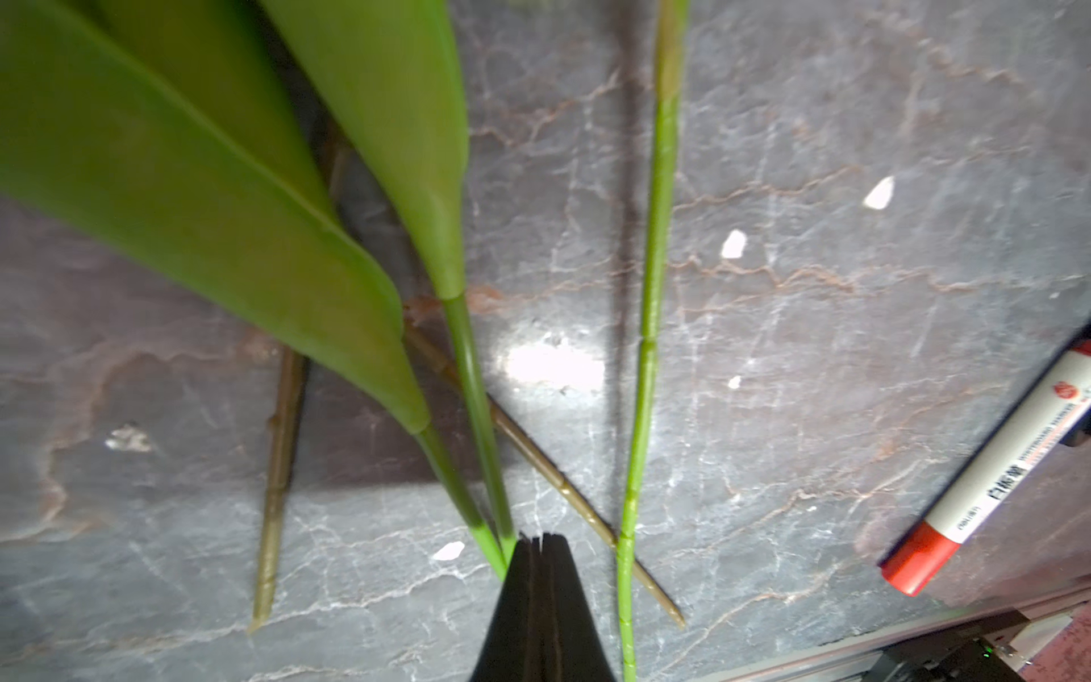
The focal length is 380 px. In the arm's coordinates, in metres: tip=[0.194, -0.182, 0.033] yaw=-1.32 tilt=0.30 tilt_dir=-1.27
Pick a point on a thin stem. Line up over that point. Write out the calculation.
Thin stem: pixel (433, 356)
Where the gripper would land: (519, 486)
Offset right in the picture ~ -0.020 m
Offset up in the picture ~ 0.044 m
Picture right, in the arm's axes = (cos(yaw), sin(yaw)) = (cos(-1.32), sin(-1.32)) = (0.248, -0.969)
Picture up, in the arm's axes = (-sin(yaw), cos(yaw)) = (0.969, 0.248)
Move = offset right * picture right + offset up * picture up = -0.020 * (0.248, -0.969) + 0.044 * (0.969, 0.248) = (0.038, 0.030) m
Target = tip + move = (0.194, -0.182) + (0.038, 0.030) = (0.232, -0.152) m
Length of the move = sqrt(0.038**2 + 0.030**2) = 0.048 m
Lined up before the move (within 0.02 m)? 0.048 >= 0.02, so no
